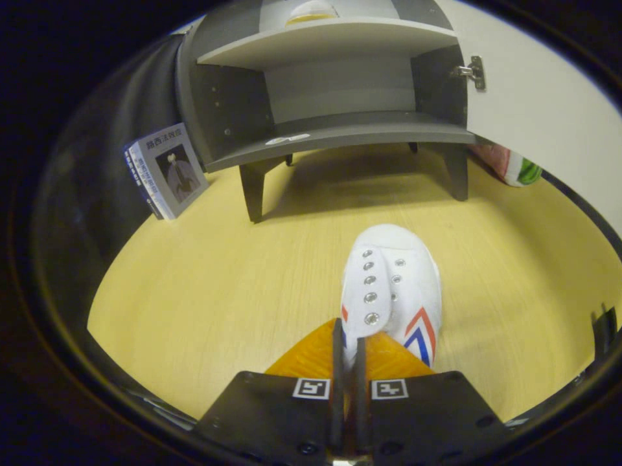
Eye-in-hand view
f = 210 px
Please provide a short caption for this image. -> Gripper at a white shoe before a small grey cabinet
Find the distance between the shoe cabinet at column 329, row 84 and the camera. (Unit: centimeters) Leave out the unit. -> 39.3
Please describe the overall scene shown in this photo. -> A gripper with orange fingers is positioned at a white shoe with red and blue stripes on a light wooden surface. Behind the shoe stands a small grey cabinet on legs with its door swung to the right. A book-like object with a dark picture on its cover stands to the left, and a partly hidden pink and green object is visible to the right.
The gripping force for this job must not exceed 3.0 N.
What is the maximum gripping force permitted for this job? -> The maximum permitted gripping force is 3.0 N.
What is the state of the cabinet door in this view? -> It is open.
